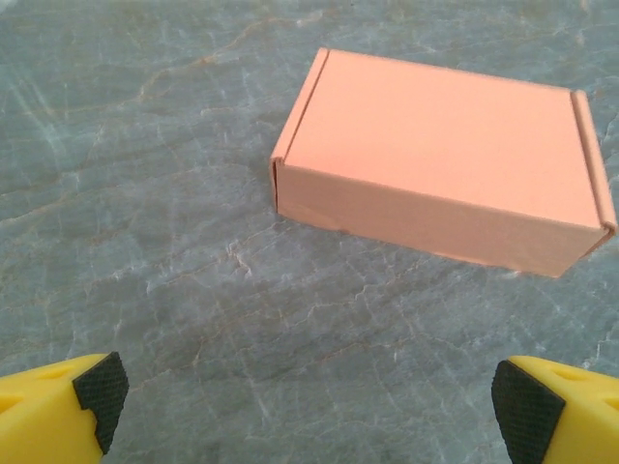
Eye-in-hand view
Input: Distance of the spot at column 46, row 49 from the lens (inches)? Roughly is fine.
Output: 12 inches.
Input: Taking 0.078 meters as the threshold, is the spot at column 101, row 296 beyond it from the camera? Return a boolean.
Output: True
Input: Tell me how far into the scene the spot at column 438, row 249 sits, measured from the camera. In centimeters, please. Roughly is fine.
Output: 20 centimeters.
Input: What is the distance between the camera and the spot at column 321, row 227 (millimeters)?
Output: 205 millimeters.
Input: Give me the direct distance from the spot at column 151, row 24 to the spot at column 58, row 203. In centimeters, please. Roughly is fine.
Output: 21 centimeters.
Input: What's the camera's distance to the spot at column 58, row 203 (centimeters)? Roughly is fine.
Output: 21 centimeters.
